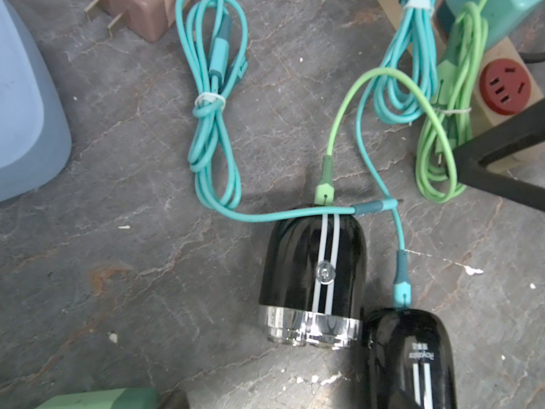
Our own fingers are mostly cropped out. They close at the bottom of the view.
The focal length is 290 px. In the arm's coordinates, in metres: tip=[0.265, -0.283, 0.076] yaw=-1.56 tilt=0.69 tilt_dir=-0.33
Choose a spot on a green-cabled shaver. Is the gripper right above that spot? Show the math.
Green-cabled shaver: at (312, 279)
Going straight down, the gripper lands at: (256, 354)
Gap right in the image ≈ 0.021 m
Gap up in the image ≈ 0.038 m
Image right, in the arm's axes = (cos(yaw), sin(yaw)) = (cos(-1.56), sin(-1.56)) = (0.011, -1.000)
Image up, in the arm's axes = (-sin(yaw), cos(yaw)) = (1.000, 0.011)
Move = gap right × image right + gap up × image up = 0.021 × (0.011, -1.000) + 0.038 × (1.000, 0.011) = (0.038, -0.021) m
Target = tip + move = (0.265, -0.283) + (0.038, -0.021) = (0.303, -0.304) m
Distance to move = √(0.038² + (-0.021)²) = 0.043 m
Lined up (within 0.02 m)? 0.043 ≥ 0.02, so no
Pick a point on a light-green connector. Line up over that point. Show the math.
Light-green connector: at (324, 180)
Going straight down, the gripper lands at: (256, 354)
Gap right in the image ≈ 0.034 m
Gap up in the image ≈ 0.093 m
Image right, in the arm's axes = (cos(yaw), sin(yaw)) = (cos(-1.56), sin(-1.56)) = (0.011, -1.000)
Image up, in the arm's axes = (-sin(yaw), cos(yaw)) = (1.000, 0.011)
Move = gap right × image right + gap up × image up = 0.034 × (0.011, -1.000) + 0.093 × (1.000, 0.011) = (0.093, -0.033) m
Target = tip + move = (0.265, -0.283) + (0.093, -0.033) = (0.358, -0.316) m
Distance to move = √(0.093² + (-0.033)²) = 0.099 m
Lined up before the move (within 0.02 m)? 0.099 ≥ 0.02, so no
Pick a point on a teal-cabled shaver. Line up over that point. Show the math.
Teal-cabled shaver: at (408, 377)
Going straight down, the gripper lands at: (256, 354)
Gap right in the image ≈ 0.073 m
Gap up in the image ≈ -0.008 m
Image right, in the arm's axes = (cos(yaw), sin(yaw)) = (cos(-1.56), sin(-1.56)) = (0.011, -1.000)
Image up, in the arm's axes = (-sin(yaw), cos(yaw)) = (1.000, 0.011)
Move = gap right × image right + gap up × image up = 0.073 × (0.011, -1.000) + (-0.008) × (1.000, 0.011) = (-0.007, -0.073) m
Target = tip + move = (0.265, -0.283) + (-0.007, -0.073) = (0.258, -0.356) m
Distance to move = √((-0.007)² + (-0.073)²) = 0.073 m
Lined up before the move (within 0.02 m)? 0.073 ≥ 0.02, so no
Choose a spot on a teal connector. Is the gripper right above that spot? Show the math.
Teal connector: at (400, 283)
Going straight down, the gripper lands at: (256, 354)
Gap right in the image ≈ 0.080 m
Gap up in the image ≈ 0.036 m
Image right, in the arm's axes = (cos(yaw), sin(yaw)) = (cos(-1.56), sin(-1.56)) = (0.011, -1.000)
Image up, in the arm's axes = (-sin(yaw), cos(yaw)) = (1.000, 0.011)
Move = gap right × image right + gap up × image up = 0.080 × (0.011, -1.000) + 0.036 × (1.000, 0.011) = (0.037, -0.080) m
Target = tip + move = (0.265, -0.283) + (0.037, -0.080) = (0.302, -0.363) m
Distance to move = √(0.037² + (-0.080)²) = 0.088 m
Lined up (within 0.02 m)? 0.088 ≥ 0.02, so no
